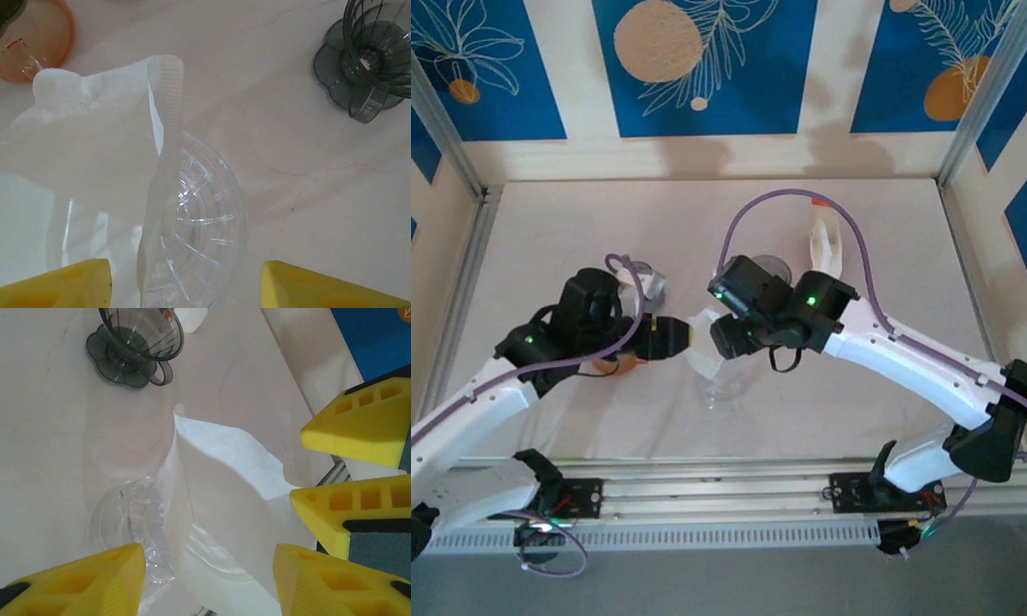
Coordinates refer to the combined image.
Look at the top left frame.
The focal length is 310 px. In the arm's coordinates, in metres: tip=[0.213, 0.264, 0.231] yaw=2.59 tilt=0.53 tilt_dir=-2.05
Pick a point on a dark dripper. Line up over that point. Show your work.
Dark dripper: pixel (378, 44)
Spot straight below the gripper: (194, 212)
Gap right in the picture ≈ 0.171 m
Gap up in the picture ≈ 0.157 m
Picture right, in the arm's axes = (cos(yaw), sin(yaw)) = (cos(2.59), sin(2.59)) = (-0.852, 0.524)
Picture up, in the arm's axes = (-sin(yaw), cos(yaw)) = (-0.524, -0.852)
Move = gap right × picture right + gap up × picture up = 0.171 × (-0.852, 0.524) + 0.157 × (-0.524, -0.852) = (-0.228, -0.044) m
Goal = tip + move = (0.213, 0.264) + (-0.228, -0.044) = (-0.015, 0.220) m
Distance to move = √((-0.228)² + (-0.044)²) = 0.232 m
Already lined up (within 0.02 m)? 0.232 ≥ 0.02, so no
